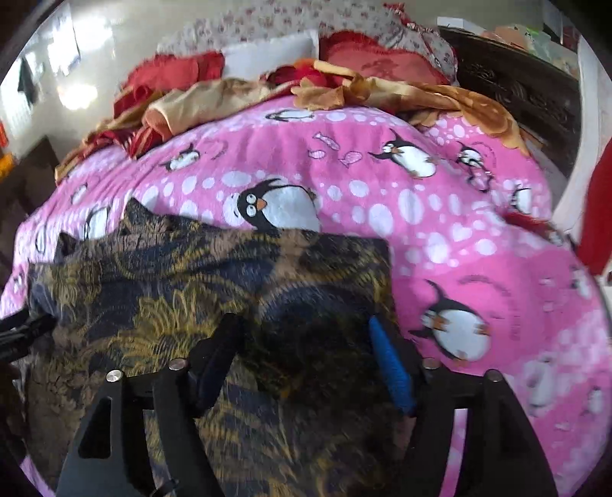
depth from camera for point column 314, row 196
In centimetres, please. Estimated at 14.4 centimetres.
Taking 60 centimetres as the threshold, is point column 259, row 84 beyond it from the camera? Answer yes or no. no
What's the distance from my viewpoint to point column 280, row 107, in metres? I'd say 0.233 metres.
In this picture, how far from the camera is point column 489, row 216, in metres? It's roughly 0.133 metres from the lens.
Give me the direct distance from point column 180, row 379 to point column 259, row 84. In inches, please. Estimated: 13.5 inches.
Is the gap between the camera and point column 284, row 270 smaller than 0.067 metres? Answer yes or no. no
